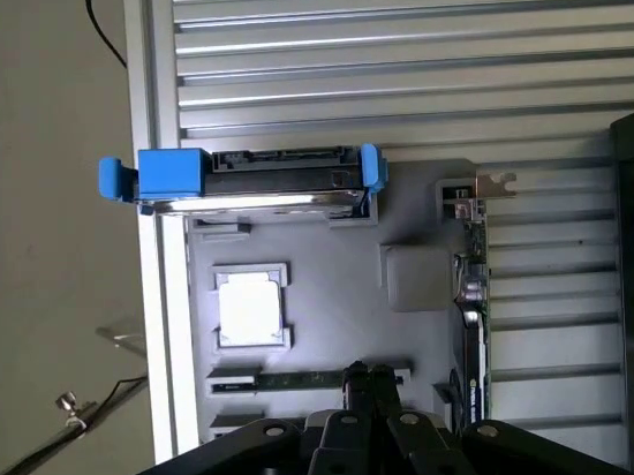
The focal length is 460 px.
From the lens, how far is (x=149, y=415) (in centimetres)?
120.5

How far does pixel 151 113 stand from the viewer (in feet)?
1.156

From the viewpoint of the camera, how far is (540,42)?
0.334 m

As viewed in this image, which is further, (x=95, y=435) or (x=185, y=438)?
(x=95, y=435)

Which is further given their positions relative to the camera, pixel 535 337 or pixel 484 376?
pixel 535 337

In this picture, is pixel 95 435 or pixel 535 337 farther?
pixel 95 435

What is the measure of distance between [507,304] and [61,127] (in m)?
1.252

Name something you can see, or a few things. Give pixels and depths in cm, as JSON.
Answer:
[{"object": "blue caddy", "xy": [254, 178], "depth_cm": 19.0}, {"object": "grey parts tray", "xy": [346, 274], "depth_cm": 33.4}, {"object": "silver processor chip", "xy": [249, 313], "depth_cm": 32.3}, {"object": "ram", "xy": [293, 381], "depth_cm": 32.9}]

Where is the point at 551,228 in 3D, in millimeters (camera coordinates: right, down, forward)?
(176, -7, 334)

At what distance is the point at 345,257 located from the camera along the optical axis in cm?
33.4

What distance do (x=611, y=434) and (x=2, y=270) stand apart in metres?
1.395

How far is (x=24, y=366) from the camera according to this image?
4.006 feet

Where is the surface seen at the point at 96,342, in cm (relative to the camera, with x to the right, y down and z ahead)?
(-58.5, 28.0, 120.7)

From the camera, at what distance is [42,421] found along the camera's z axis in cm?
121.7

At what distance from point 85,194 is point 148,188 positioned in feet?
3.824

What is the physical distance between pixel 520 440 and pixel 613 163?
0.996 ft

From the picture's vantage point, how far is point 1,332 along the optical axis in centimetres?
122.7

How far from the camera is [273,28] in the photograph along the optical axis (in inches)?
13.75
